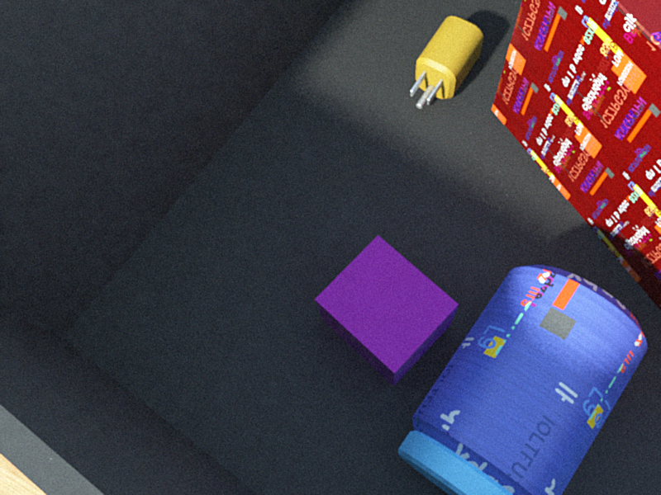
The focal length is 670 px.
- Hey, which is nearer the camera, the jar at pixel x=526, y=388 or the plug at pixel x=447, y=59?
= jar
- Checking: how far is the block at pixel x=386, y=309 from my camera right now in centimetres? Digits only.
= 36.8
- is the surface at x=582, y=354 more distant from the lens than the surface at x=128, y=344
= No
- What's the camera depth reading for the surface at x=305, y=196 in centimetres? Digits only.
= 45.1
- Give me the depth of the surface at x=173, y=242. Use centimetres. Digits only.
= 44.8
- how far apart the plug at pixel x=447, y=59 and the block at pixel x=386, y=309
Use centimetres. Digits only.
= 17.5
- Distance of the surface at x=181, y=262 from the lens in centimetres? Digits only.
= 44.2
